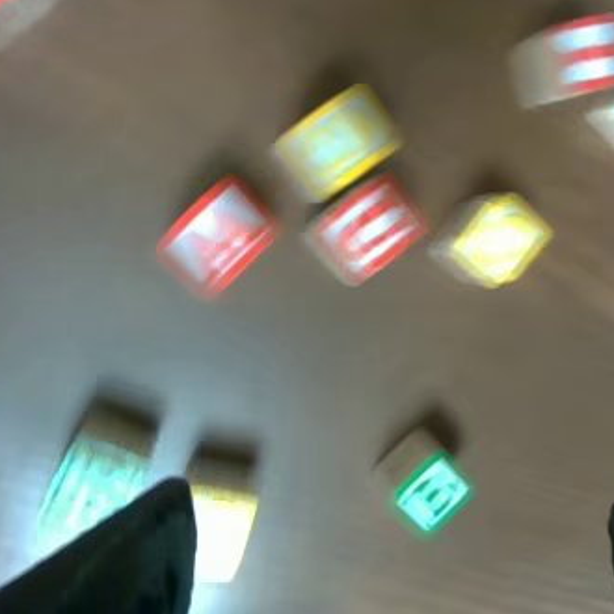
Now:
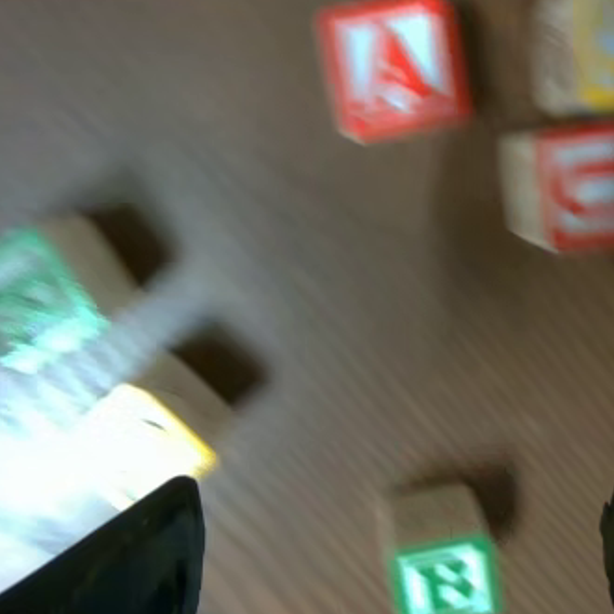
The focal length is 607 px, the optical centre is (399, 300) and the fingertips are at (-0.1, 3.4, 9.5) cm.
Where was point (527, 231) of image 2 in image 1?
[347, 279]
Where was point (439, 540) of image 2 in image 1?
[417, 467]
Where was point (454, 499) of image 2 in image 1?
[417, 439]
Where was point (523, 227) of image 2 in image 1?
[345, 278]
